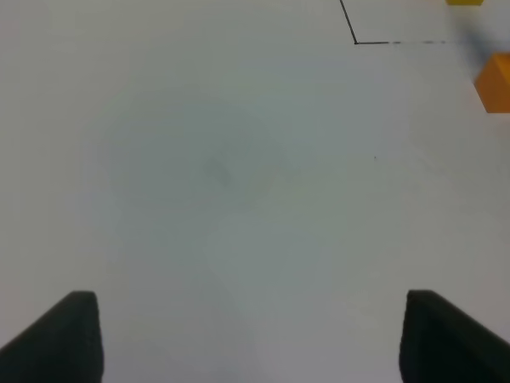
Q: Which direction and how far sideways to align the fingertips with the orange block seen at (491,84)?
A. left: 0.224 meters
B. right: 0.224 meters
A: B
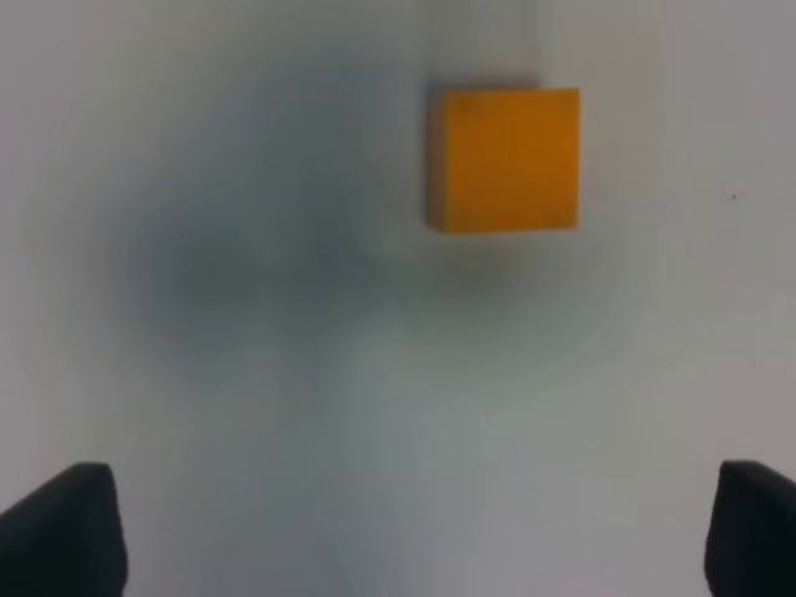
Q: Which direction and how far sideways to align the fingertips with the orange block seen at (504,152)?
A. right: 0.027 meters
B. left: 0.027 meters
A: A
